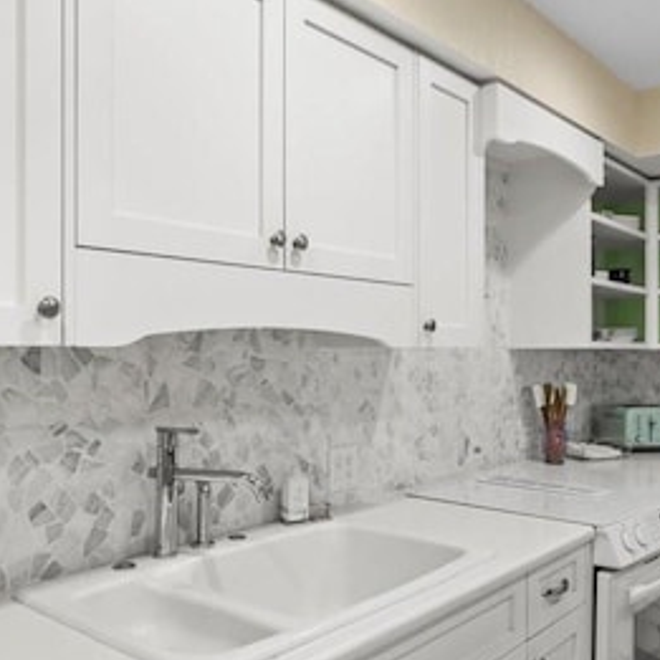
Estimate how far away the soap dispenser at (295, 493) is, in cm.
194.9
